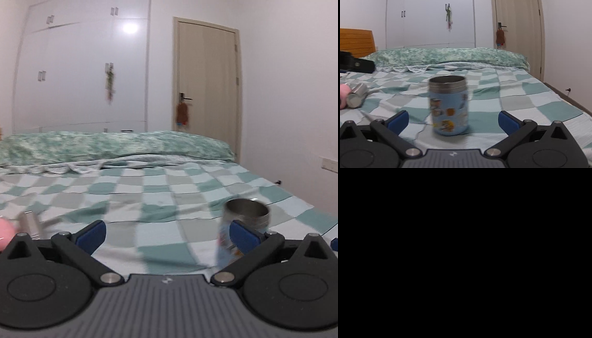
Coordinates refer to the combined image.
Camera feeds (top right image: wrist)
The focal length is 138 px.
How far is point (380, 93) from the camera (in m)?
0.518
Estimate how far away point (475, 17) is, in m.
2.026
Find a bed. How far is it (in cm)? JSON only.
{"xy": [518, 93], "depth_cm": 43.8}
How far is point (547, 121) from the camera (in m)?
0.245
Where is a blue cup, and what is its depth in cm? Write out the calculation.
Position in the image: (449, 105)
Opposite edges: (429, 107), (468, 104)
Span in the image = sqrt((468 - 429)**2 + (107 - 104)**2) = 39 px
Real span ~ 7.3 cm
Distance = focal length * real span / span in the image = 138 * 7.3 / 39 = 25.8 cm
